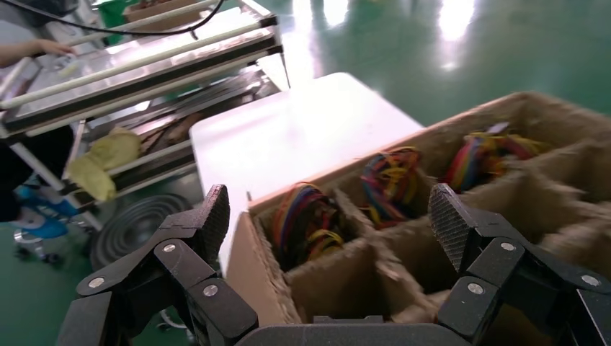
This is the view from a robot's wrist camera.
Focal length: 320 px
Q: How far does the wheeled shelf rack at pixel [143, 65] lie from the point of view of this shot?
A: ~1160 mm
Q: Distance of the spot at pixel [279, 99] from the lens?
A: ~1105 mm
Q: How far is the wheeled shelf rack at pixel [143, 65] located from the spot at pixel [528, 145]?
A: ~1237 mm
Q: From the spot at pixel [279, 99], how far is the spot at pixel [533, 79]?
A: ~2164 mm
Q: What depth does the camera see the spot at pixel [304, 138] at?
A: ~902 mm
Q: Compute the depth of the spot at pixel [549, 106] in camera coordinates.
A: ~387 mm
